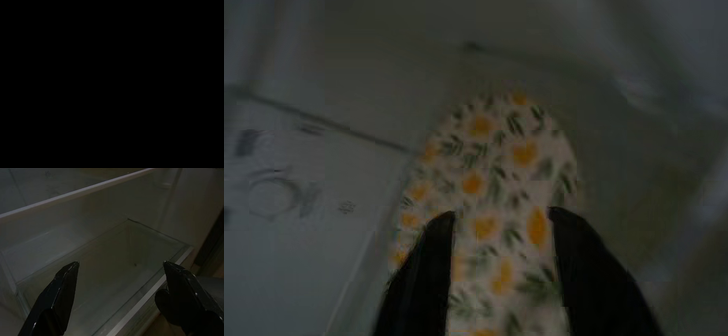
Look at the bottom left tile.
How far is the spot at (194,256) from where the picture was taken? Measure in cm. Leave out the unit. 42.1
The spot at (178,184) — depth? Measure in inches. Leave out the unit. 14.1
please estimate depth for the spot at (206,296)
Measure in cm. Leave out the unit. 6.9
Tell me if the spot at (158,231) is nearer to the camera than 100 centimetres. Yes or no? Yes.
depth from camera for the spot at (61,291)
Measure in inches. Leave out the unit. 2.9
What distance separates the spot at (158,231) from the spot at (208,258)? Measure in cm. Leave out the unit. 16.5
